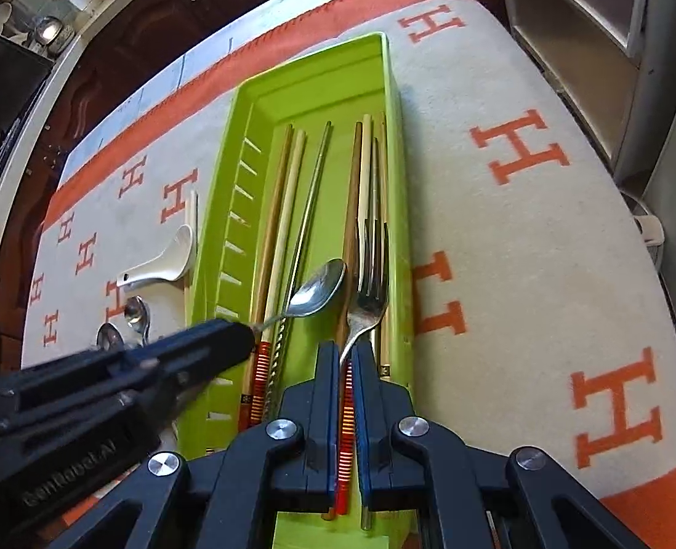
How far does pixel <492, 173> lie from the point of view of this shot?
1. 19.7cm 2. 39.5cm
1.
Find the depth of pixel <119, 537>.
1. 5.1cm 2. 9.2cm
1.
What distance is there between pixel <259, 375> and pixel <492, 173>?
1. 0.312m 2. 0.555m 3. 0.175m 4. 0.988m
3.
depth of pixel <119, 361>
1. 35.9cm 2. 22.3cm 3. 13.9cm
3.
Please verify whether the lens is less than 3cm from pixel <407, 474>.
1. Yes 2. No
2.
